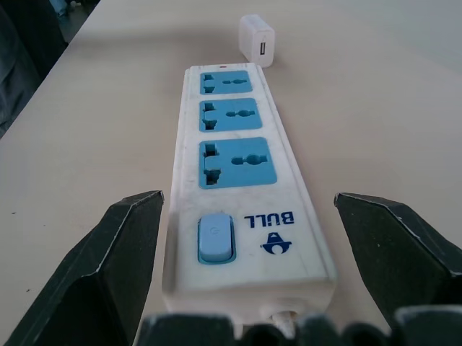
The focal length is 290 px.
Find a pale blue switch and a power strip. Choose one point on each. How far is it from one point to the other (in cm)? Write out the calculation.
Pale blue switch: at (215, 237), depth: about 9.8 cm
Power strip: at (241, 216), depth: about 10.7 cm
Offset in the image plane: about 1.1 cm
Depth offset = 10.7 - 9.8 = 0.9 cm
Total distance = sqrt(offset in the image plane^2 + depth offset^2) = sqrt(1.1^2 + 0.9^2) = 1.4 cm
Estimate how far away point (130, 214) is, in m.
0.073
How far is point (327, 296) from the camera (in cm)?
9.3
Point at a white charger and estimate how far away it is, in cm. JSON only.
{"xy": [256, 40], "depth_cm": 26.6}
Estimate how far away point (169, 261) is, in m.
0.096
